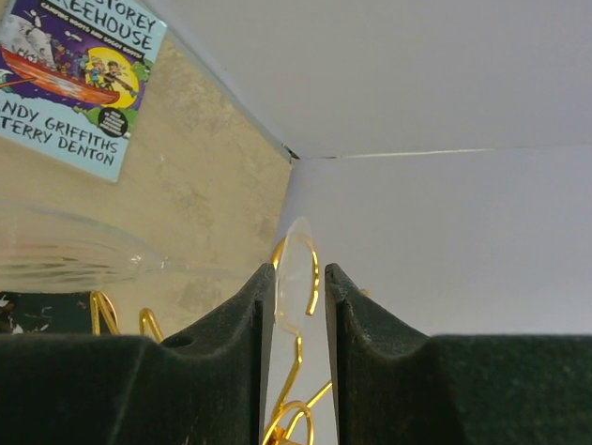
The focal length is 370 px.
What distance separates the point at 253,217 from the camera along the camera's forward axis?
64.8 cm

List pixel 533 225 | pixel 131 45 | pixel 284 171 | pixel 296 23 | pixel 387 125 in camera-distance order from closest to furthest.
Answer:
pixel 131 45
pixel 296 23
pixel 533 225
pixel 387 125
pixel 284 171

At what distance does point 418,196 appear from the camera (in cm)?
64.2

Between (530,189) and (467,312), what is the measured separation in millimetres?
215

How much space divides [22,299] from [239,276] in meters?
0.329

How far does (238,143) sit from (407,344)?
0.569 metres

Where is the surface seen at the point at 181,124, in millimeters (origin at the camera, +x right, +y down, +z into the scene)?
(-155, -132, 500)

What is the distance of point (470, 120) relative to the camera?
1.821 feet

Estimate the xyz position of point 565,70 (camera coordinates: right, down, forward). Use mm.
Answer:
(322, -181, 432)

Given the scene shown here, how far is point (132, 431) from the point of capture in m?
0.033

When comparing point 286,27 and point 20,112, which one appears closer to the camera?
point 20,112

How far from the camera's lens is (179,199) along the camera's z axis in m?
0.504

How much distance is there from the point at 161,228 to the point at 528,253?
0.520 metres

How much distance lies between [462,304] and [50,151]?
1.818ft

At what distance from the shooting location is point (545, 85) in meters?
0.460

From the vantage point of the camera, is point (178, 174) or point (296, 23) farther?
point (178, 174)

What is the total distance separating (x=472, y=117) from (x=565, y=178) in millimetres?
168

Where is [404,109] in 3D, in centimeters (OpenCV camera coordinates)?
(16.7, -17.4, 56.4)

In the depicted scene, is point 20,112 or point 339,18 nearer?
point 20,112

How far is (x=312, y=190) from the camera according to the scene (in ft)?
2.462

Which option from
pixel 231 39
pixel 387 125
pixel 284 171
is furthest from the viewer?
pixel 284 171

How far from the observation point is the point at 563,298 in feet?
1.608

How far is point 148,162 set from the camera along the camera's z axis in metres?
0.459
